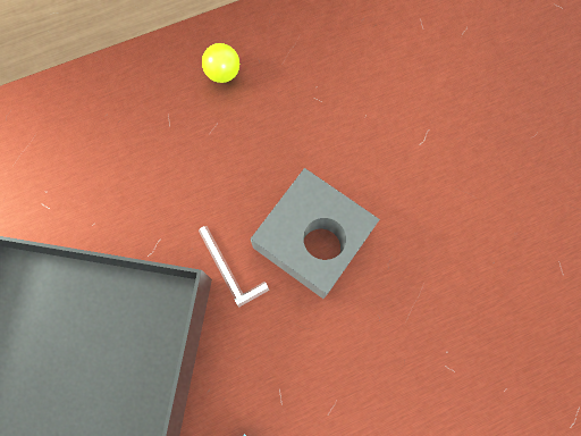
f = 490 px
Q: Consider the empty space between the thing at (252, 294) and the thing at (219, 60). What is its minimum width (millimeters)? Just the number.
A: 155
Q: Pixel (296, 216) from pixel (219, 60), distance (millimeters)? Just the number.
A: 184
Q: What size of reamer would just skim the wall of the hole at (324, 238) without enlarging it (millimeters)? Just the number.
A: 39
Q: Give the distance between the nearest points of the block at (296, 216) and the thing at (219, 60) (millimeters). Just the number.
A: 134
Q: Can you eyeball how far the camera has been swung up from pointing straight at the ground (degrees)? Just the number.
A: 14
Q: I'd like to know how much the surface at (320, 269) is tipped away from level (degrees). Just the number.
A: 0
